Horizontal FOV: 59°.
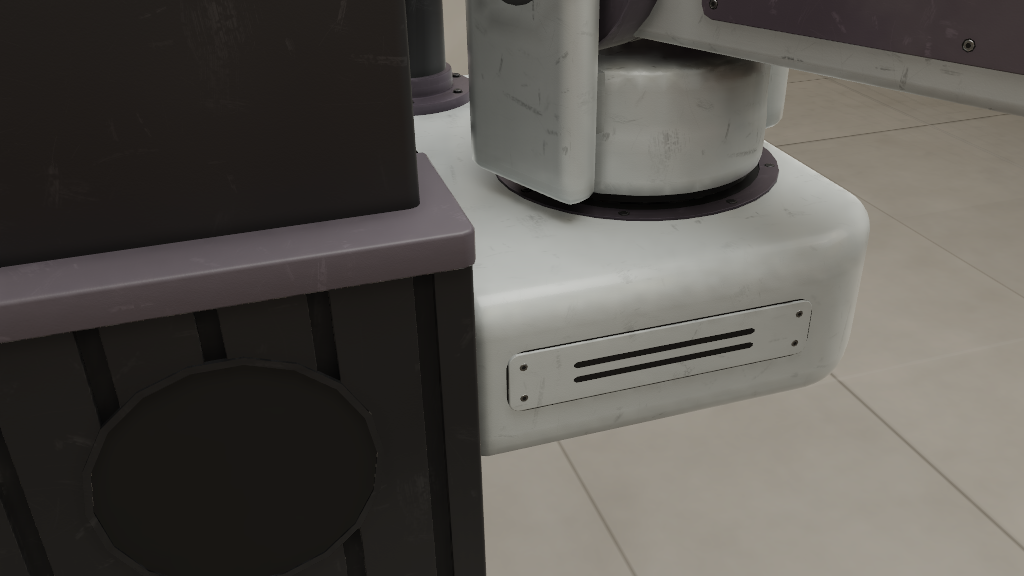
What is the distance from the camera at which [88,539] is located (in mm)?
360

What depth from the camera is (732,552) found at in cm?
143.4

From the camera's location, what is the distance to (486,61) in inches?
17.89

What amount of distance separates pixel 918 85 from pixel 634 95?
0.14m

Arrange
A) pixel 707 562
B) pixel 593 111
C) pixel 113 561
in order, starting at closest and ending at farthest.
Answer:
pixel 113 561
pixel 593 111
pixel 707 562

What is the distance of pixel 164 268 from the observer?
1.060ft

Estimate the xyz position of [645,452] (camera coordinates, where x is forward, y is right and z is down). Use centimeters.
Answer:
(165.0, 24.2, 29.8)

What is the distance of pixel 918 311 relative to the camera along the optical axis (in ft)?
6.76

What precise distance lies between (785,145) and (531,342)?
109.73 inches

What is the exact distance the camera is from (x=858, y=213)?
1.520 feet

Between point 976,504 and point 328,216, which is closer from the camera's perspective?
point 328,216

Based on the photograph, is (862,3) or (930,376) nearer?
(862,3)

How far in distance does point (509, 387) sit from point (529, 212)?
0.10 metres

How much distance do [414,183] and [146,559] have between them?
0.19 metres

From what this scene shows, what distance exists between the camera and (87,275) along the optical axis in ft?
1.05

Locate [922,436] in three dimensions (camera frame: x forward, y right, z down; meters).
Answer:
(1.675, 0.755, 0.273)

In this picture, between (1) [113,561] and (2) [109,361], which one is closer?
(2) [109,361]

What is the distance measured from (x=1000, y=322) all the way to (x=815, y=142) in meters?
1.15

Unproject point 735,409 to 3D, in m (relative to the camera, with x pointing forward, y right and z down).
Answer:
(1.756, 0.431, 0.234)

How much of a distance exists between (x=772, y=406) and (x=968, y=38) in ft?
4.99

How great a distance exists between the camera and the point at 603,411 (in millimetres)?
434

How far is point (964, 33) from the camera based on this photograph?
317 millimetres

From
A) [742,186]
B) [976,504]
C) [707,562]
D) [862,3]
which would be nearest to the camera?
[862,3]
